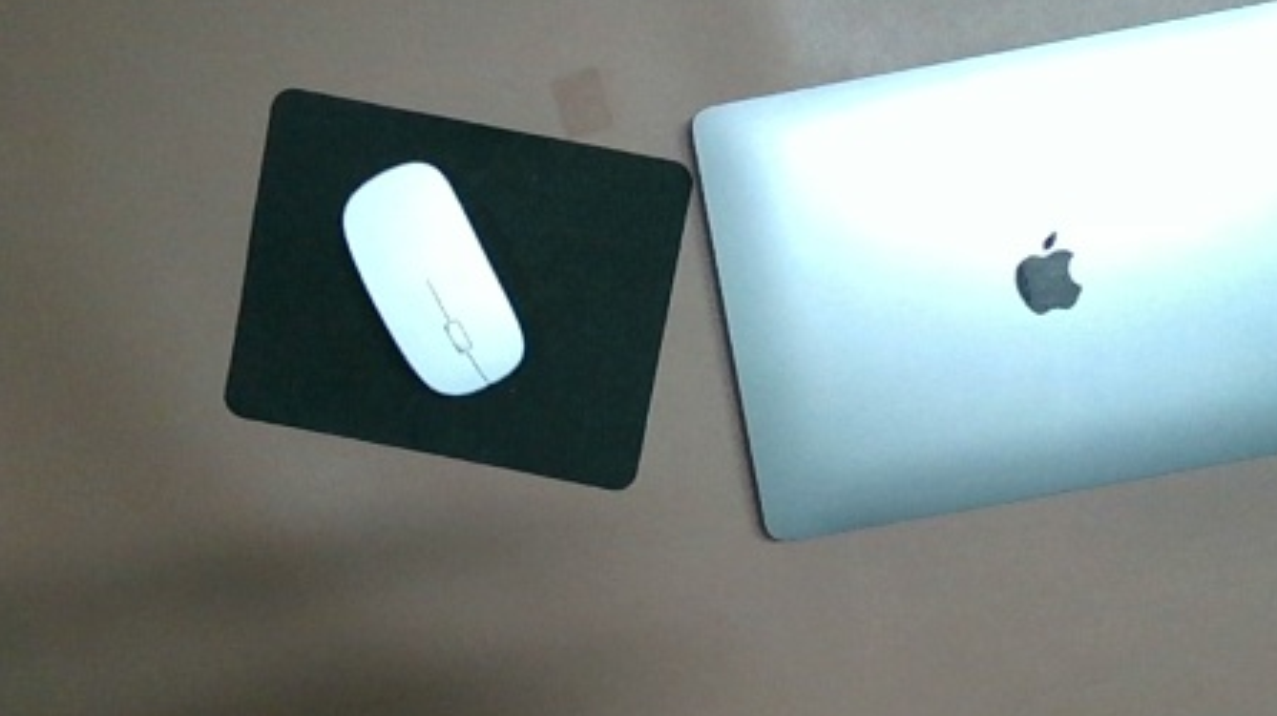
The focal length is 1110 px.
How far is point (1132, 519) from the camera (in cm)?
54.3
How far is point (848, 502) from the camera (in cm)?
53.8
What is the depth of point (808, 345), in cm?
53.1
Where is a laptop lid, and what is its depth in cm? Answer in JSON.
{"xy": [1046, 267], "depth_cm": 52.4}
